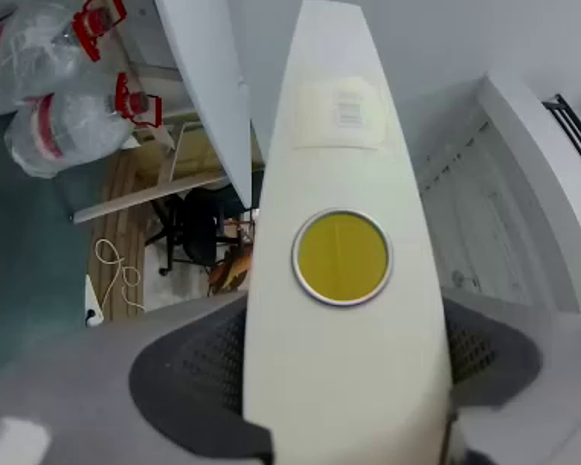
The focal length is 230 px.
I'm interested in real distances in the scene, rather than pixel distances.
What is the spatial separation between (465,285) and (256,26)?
2958mm

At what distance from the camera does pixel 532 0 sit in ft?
1.20

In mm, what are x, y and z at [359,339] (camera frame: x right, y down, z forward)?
(21, 36, 74)

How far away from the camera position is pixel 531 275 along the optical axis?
4.260 ft

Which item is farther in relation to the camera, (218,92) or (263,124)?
(263,124)

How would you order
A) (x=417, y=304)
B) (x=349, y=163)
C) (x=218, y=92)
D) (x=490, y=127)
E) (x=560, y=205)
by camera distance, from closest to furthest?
(x=417, y=304) < (x=349, y=163) < (x=218, y=92) < (x=560, y=205) < (x=490, y=127)

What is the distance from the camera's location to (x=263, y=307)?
0.270ft

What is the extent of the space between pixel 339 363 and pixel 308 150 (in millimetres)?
86

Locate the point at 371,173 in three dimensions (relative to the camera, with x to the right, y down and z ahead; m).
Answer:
(0.035, -0.026, 0.094)

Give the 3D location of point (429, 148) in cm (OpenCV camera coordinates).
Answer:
(132.8, -78.2, 184.3)

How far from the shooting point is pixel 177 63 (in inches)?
12.80

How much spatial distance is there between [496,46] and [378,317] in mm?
1725

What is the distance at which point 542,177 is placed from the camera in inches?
34.08

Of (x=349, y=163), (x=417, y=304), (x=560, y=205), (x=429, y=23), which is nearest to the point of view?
(x=417, y=304)

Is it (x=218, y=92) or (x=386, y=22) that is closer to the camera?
(x=218, y=92)

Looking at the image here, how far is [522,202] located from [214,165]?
8.182 feet

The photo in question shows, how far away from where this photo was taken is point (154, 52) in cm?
74.6

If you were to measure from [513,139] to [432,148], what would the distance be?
2.958ft

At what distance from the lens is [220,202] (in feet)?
5.86

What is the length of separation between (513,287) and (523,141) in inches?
54.17

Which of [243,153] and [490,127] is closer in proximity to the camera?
[243,153]

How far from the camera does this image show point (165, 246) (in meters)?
2.12

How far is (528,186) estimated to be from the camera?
115.0 cm
